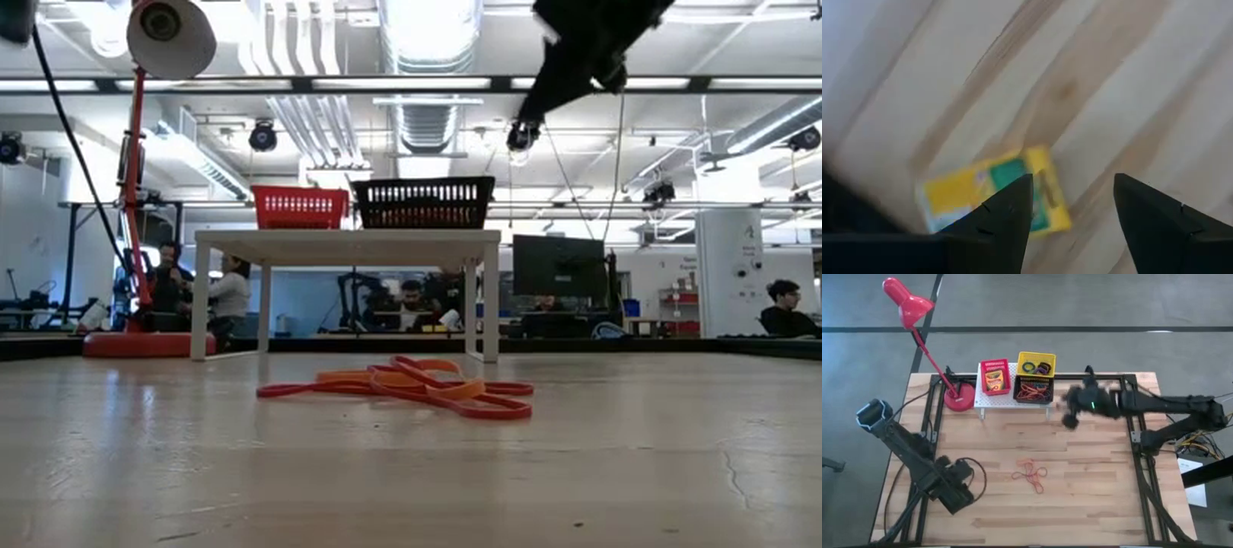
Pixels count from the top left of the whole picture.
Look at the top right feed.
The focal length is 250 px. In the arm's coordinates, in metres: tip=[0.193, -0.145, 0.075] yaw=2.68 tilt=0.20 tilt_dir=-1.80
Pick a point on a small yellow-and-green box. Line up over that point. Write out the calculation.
Small yellow-and-green box: at (1007, 173)
Spot straight below the gripper: (1071, 144)
Gap right in the image ≈ -0.051 m
Gap up in the image ≈ -0.022 m
Image right, in the arm's axes = (cos(yaw), sin(yaw)) = (cos(2.68), sin(2.68)) = (-0.895, 0.445)
Image up, in the arm's axes = (-sin(yaw), cos(yaw)) = (-0.445, -0.895)
Move = gap right * image right + gap up * image up = -0.051 * (-0.895, 0.445) + (-0.022) * (-0.445, -0.895) = (0.055, -0.003) m
Target = tip + move = (0.193, -0.145) + (0.055, -0.003) = (0.248, -0.148) m
Distance to move = sqrt(0.055^2 + (-0.003)^2) = 0.055 m
Already lined up (within 0.02 m)? 0.055 >= 0.02, so no
